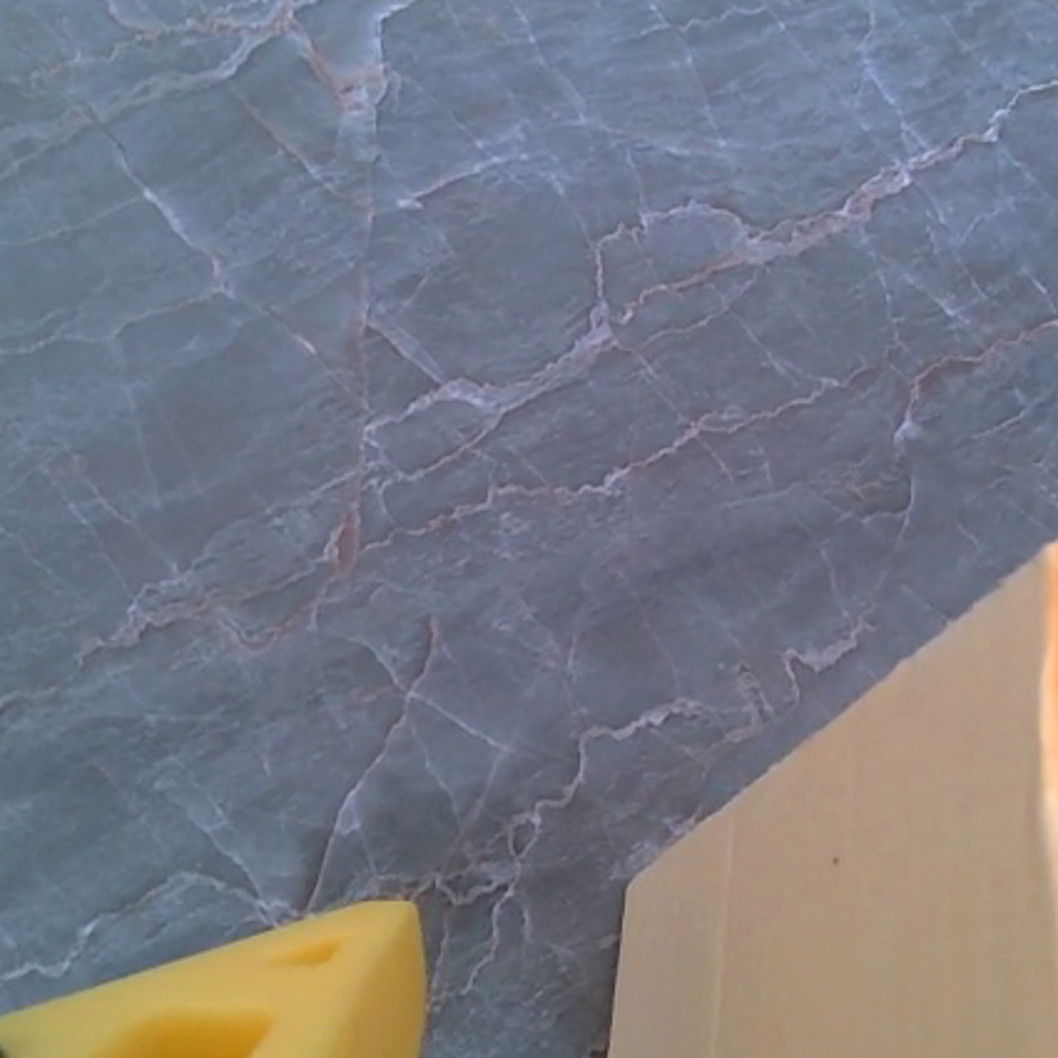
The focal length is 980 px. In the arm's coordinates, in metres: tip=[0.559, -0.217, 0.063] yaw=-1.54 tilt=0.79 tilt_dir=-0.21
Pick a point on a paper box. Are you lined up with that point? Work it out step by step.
Paper box: at (947, 932)
Spot straight below the gripper: (552, 932)
Error right in the picture ≈ 0.014 m
Error up in the picture ≈ 0.002 m
Picture right, in the arm's axes = (cos(yaw), sin(yaw)) = (cos(-1.54), sin(-1.54)) = (0.031, -1.000)
Picture up, in the arm's axes = (-sin(yaw), cos(yaw)) = (1.000, 0.031)
Move = error right · picture right + error up · picture up = 0.014 · (0.031, -1.000) + 0.002 · (1.000, 0.031) = (0.002, -0.014) m
Target = tip + move = (0.559, -0.217) + (0.002, -0.014) = (0.561, -0.231) m
Length of the move = √(0.002² + (-0.014)²) = 0.014 m
Lined up (within 0.02 m)? 0.014 < 0.02, so yes
